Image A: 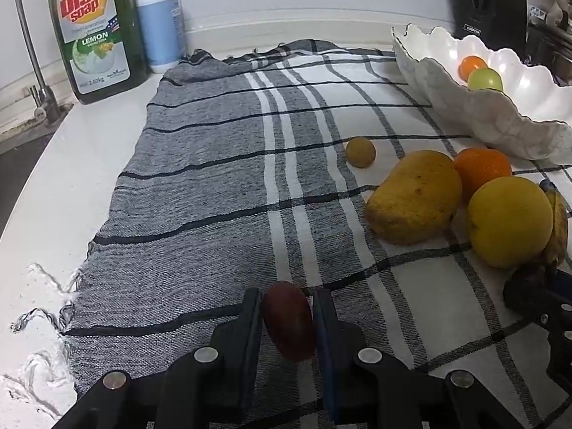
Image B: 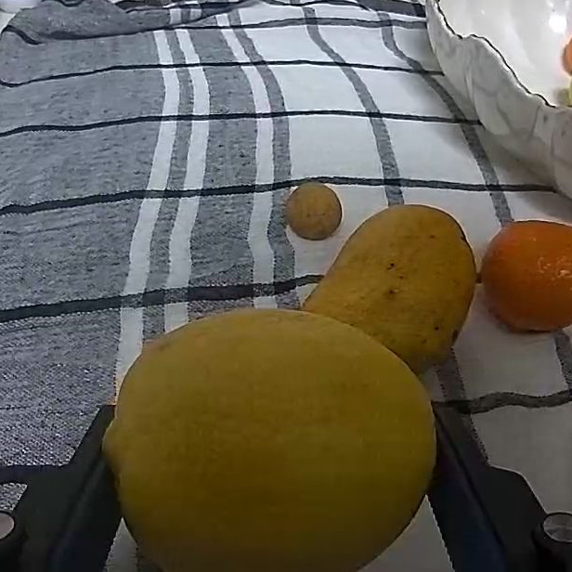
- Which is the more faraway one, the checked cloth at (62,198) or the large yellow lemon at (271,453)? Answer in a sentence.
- That would be the checked cloth.
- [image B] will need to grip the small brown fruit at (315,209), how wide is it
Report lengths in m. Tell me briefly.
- Around 0.024 m, I'd say.
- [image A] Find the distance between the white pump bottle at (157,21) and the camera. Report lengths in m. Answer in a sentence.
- I'd estimate 0.321 m.
